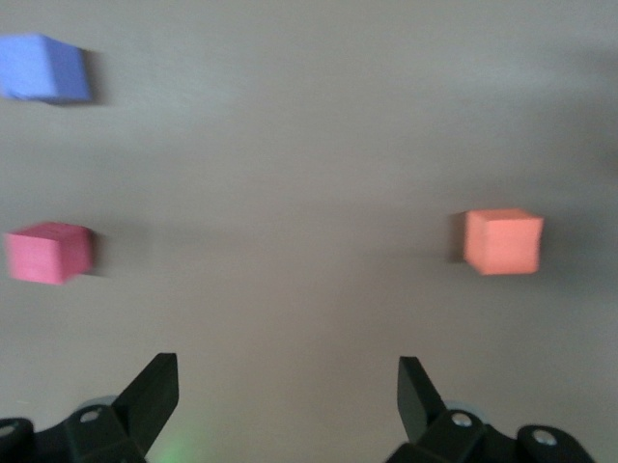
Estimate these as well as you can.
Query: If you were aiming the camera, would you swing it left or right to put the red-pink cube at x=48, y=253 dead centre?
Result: left
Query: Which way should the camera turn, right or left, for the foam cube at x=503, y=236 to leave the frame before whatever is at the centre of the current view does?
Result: left
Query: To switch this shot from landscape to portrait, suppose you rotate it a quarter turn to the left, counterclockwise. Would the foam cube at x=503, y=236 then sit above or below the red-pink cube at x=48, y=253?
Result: above
